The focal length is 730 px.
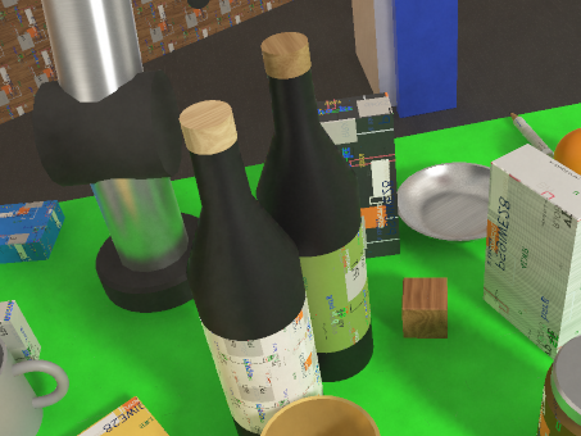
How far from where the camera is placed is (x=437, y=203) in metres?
0.791

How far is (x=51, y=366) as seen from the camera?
1.999ft

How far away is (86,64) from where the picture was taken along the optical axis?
0.609 metres

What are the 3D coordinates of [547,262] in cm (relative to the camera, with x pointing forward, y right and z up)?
(56.8, 20.1, -3.5)

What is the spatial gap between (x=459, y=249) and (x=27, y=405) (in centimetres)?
43.0

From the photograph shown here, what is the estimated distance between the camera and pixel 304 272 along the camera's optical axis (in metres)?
0.549

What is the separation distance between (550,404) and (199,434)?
0.287m

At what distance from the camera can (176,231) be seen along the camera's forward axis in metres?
0.718

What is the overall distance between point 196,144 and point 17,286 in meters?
0.458

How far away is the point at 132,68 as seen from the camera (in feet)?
2.063

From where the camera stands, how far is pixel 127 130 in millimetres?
611

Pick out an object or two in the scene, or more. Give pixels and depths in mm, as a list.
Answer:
- box (17, 232): 813 mm
- bottle (317, 210): 514 mm

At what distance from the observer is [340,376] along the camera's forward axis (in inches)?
24.75

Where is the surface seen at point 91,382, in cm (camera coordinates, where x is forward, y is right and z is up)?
(67.0, -18.2, -15.1)
